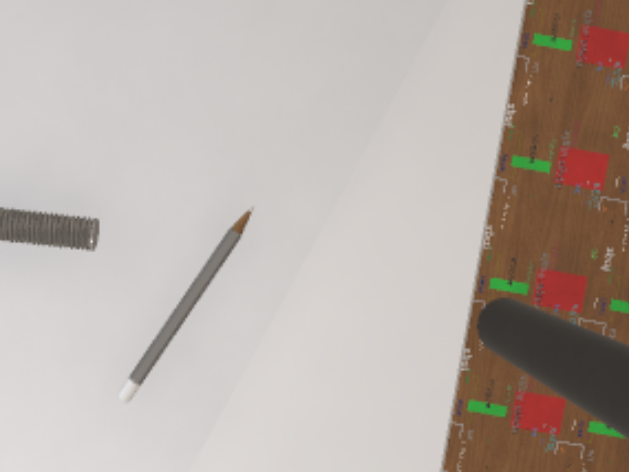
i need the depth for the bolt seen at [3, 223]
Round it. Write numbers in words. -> Thirty-four centimetres.
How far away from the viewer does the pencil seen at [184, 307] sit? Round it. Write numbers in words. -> Thirty-six centimetres.
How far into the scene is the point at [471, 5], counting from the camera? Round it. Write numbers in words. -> Thirty-eight centimetres.
